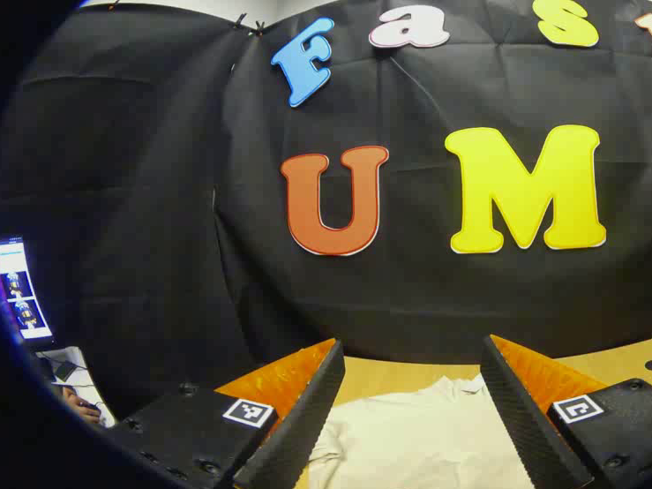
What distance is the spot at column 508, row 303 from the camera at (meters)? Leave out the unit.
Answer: 0.503
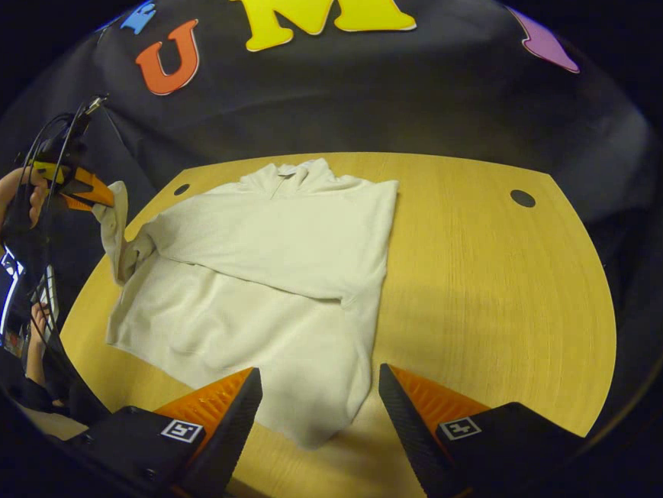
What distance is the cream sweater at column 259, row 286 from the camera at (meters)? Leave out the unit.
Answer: 0.305
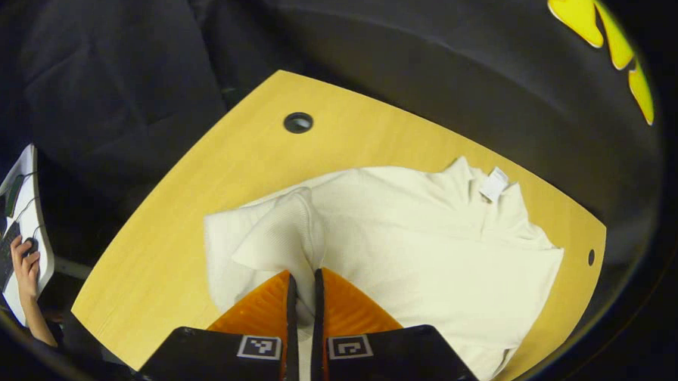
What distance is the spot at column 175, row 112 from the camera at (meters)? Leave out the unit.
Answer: 0.591
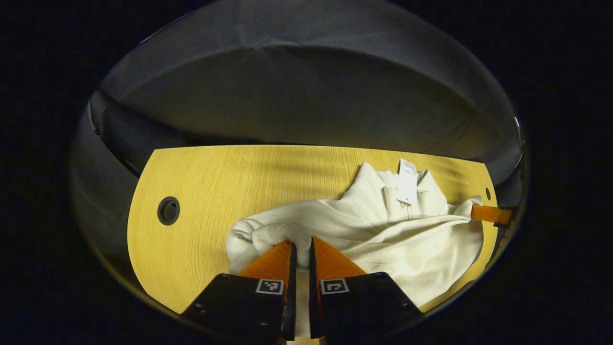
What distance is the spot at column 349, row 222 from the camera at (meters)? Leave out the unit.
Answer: 0.183
